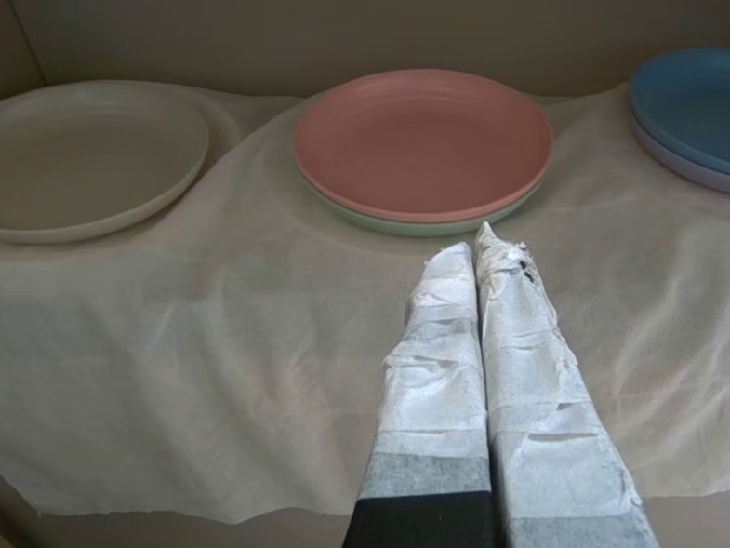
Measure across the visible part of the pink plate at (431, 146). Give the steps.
Actual size ≈ 18.9 cm
Opposite edges: (296, 146), (551, 146)
Size in pixels = 551 - 296 = 255 px
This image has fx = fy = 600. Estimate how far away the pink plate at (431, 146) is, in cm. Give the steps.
Depth = focal length × actual size / size in pixels = 600 × 18.9 / 255 = 44.5 cm
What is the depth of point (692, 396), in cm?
44.4
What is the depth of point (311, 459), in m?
0.474
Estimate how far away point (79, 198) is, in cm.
42.9
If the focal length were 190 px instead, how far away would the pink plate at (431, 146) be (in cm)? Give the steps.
Depth = focal length × actual size / size in pixels = 190 × 18.9 / 255 = 14.1 cm
